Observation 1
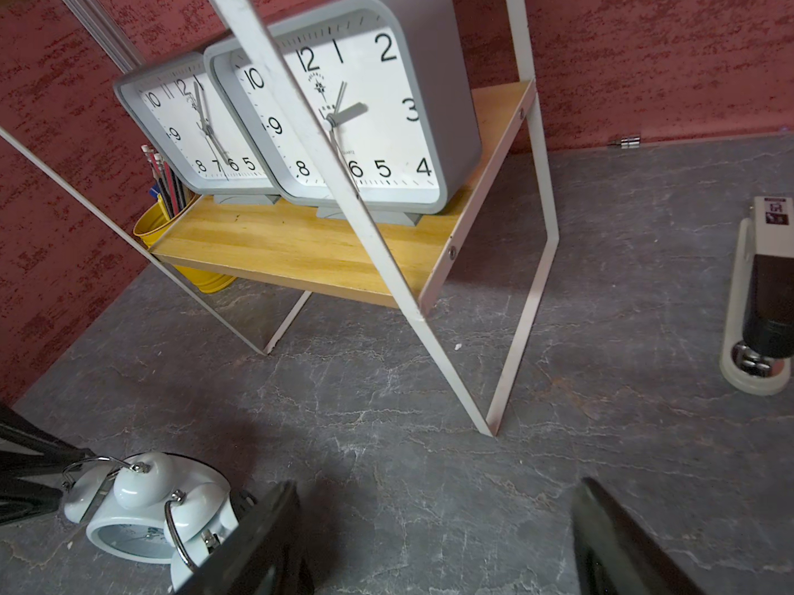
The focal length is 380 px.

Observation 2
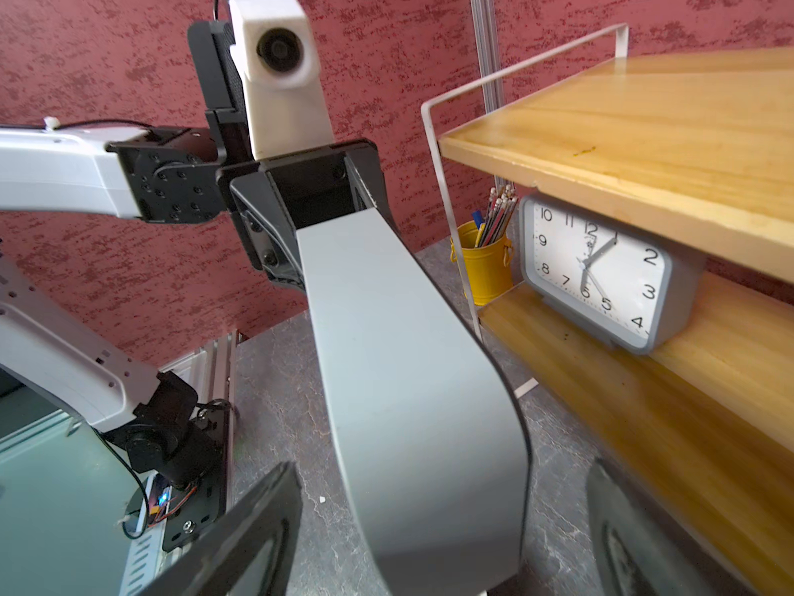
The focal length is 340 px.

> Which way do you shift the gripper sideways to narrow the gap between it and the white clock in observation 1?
left
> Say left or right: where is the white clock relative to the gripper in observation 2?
right
